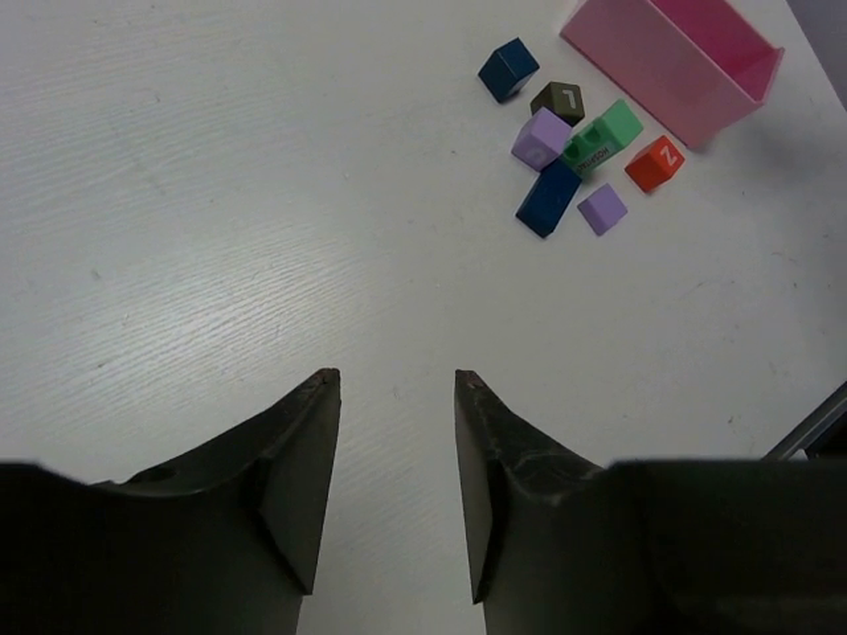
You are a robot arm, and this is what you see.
Measured against the blue cube at (510, 66), the pink tray at (690, 58) falls to the right in the image.
Horizontally in the image, the pink tray at (690, 58) is, relative to the olive cube at (560, 98), to the right.
Sliding the olive cube at (560, 98) over to the blue brick at (551, 195) would move it in the image in this vertical direction: down.
In this photo, the way the blue brick at (551, 195) must go, left or right, to reach the pink tray at (690, 58) is right.
For the blue brick at (551, 195) versus the blue cube at (510, 66) in the camera frame, the vertical direction is down.
For horizontal centring in the image, the green block at (616, 128) has to move to the left.
the on-screen vertical direction for getting the pink tray at (690, 58) to the blue brick at (551, 195) is down
